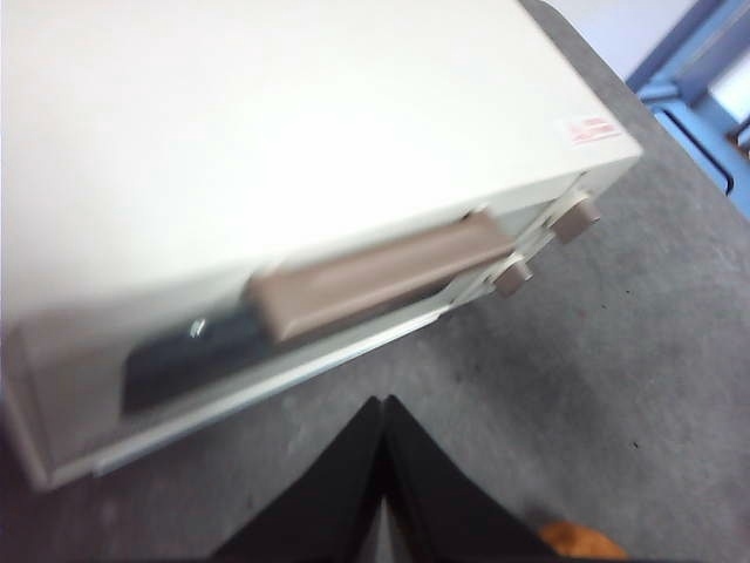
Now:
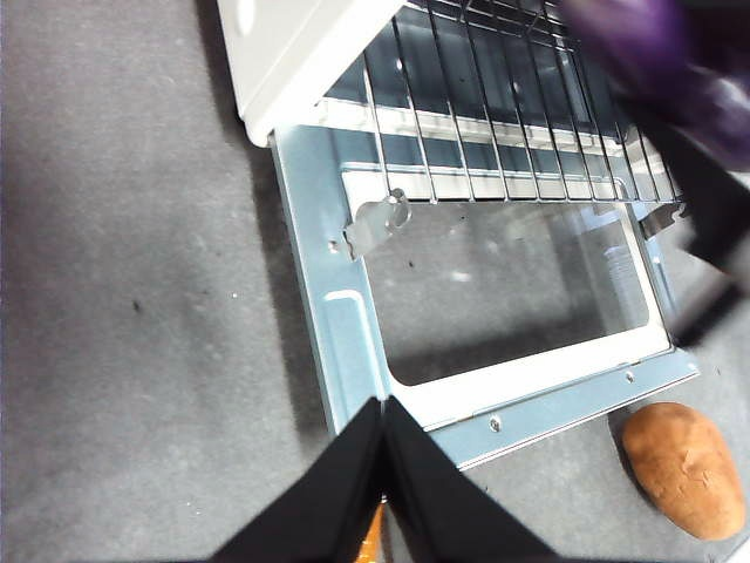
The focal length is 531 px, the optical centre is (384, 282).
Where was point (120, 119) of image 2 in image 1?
out of view
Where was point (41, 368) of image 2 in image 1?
out of view
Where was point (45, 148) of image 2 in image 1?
out of view
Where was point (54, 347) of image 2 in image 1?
out of view
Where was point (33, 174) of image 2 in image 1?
out of view
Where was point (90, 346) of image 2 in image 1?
out of view
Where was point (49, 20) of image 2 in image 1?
out of view
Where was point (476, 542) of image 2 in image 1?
on the gripper
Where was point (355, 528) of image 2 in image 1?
on the gripper
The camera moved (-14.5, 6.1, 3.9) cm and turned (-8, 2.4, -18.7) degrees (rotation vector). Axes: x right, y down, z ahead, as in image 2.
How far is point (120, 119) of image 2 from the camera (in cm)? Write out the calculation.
Same point in image 1: out of view, so can't triangulate
Estimated depth ≈ 23.5 cm
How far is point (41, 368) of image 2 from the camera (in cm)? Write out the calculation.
Same point in image 1: out of view, so can't triangulate
Estimated depth ≈ 19.5 cm
